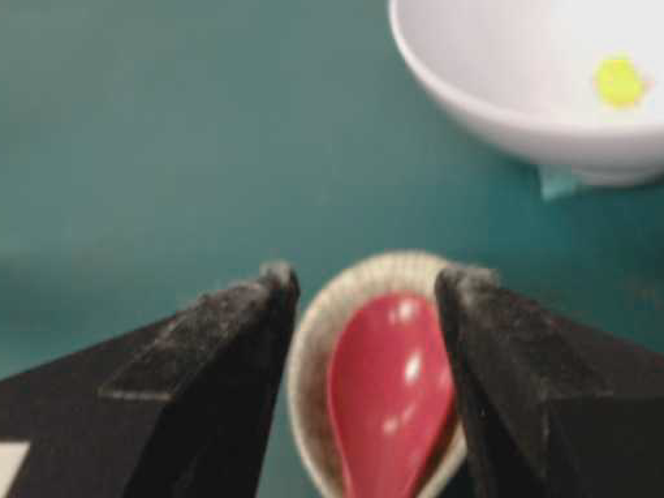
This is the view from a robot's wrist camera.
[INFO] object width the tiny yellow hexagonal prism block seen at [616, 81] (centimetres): 1.6
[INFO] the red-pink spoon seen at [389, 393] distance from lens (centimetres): 24.5
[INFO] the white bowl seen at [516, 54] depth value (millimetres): 339
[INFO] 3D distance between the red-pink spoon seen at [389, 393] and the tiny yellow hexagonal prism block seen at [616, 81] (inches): 5.8
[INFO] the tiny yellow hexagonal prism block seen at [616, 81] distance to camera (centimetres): 31.0
